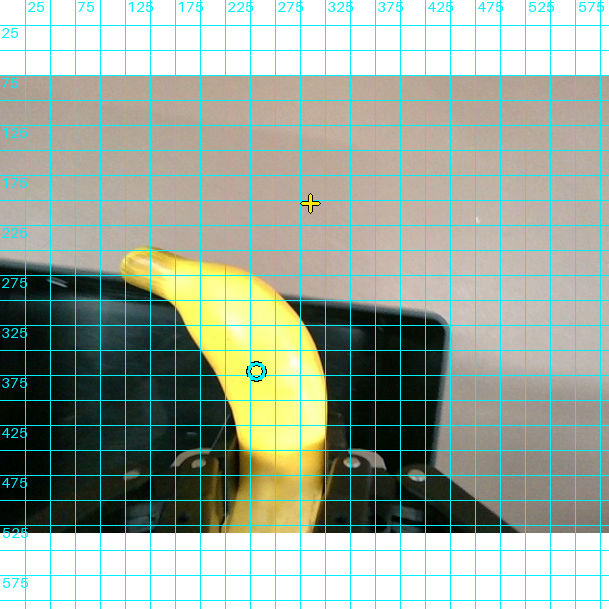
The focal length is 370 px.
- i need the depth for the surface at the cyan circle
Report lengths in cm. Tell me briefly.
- Depth: 13.0 cm.
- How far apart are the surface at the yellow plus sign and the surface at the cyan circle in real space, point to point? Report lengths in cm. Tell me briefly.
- About 21.7 cm.
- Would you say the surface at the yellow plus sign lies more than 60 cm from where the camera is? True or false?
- false
